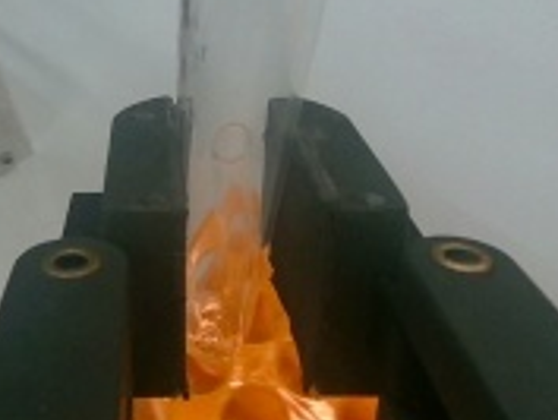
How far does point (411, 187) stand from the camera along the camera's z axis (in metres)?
0.299

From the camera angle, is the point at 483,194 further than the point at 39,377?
Yes

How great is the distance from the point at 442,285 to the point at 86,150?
270mm

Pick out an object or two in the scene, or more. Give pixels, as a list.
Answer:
- clear glass test tube (266, 23)

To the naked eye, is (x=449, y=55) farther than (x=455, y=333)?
Yes

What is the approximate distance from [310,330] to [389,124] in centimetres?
24.6

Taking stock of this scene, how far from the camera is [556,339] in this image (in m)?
0.065

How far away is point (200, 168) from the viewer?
0.246ft

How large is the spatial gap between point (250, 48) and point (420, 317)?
0.103 feet

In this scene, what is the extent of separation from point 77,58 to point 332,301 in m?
0.314

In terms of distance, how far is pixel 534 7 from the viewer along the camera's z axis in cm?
36.8

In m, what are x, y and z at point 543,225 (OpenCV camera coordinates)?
(0.102, 0.005, 0.287)

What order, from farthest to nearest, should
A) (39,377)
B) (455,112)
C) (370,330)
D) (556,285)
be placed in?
(455,112), (556,285), (370,330), (39,377)

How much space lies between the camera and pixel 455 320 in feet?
0.218

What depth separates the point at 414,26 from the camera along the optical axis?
36.3 centimetres

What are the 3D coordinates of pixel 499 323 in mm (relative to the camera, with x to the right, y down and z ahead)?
(20, 10, 67)

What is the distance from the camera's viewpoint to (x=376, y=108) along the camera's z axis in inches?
12.89

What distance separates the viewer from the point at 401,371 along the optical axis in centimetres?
8.1
